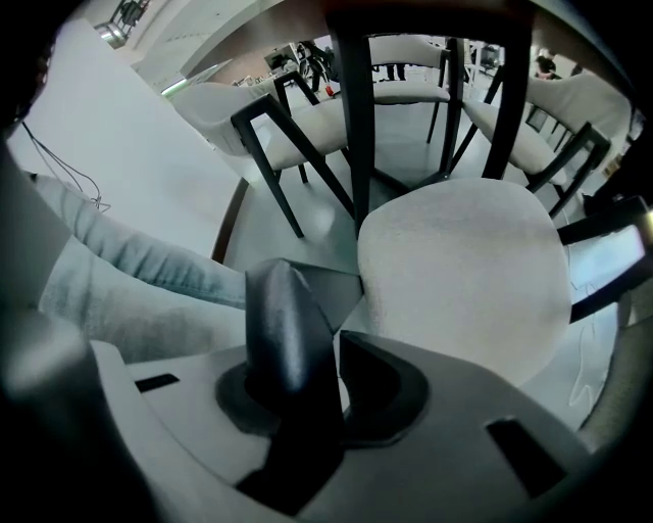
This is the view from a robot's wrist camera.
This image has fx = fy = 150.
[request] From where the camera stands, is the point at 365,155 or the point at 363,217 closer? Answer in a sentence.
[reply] Between the point at 365,155 and the point at 363,217, the one more in the foreground is the point at 365,155.
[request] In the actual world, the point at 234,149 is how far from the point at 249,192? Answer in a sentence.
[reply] Measured point to point, the point at 234,149 and the point at 249,192 are 37.3 in apart.
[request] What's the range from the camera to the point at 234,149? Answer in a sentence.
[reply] The point at 234,149 appears at a camera distance of 12.7 in.
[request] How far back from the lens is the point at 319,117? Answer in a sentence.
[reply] Relative to the camera, the point at 319,117 sits at a depth of 17.1 in.
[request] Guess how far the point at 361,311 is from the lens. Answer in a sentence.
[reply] The point at 361,311 lies at roughly 23.4 in from the camera.
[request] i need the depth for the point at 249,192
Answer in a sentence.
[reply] By my estimate, the point at 249,192 is 45.1 in from the camera.
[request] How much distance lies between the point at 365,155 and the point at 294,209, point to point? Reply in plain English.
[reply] Straight-line distance, the point at 365,155 to the point at 294,209: 25.3 in.
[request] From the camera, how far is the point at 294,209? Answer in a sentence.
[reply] The camera depth at the point at 294,209 is 35.8 in.
